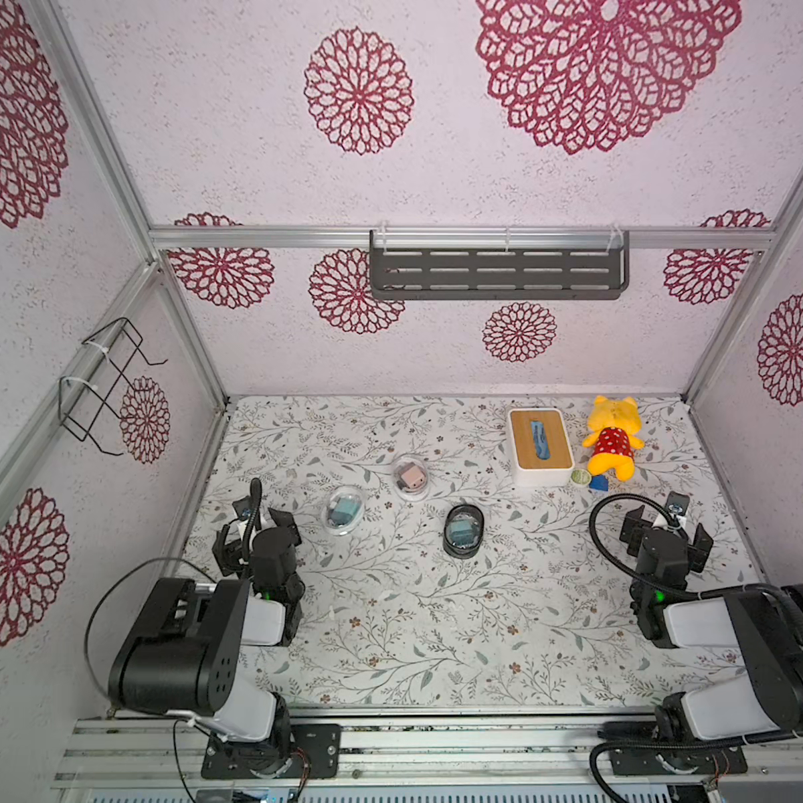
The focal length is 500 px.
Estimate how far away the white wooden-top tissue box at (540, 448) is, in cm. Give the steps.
Endpoints: (508, 448), (572, 448)
Real size ≈ 13.9 cm
Apparent size = 572 - 508 = 64 px
Distance from the camera = focal length * real size / apparent size = 500 * 13.9 / 64 = 108.6 cm
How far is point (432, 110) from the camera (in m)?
0.799
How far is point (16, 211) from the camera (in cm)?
66.6
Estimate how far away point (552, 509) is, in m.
1.039
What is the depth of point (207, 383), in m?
1.203
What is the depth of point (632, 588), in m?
0.774
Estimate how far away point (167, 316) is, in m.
1.050
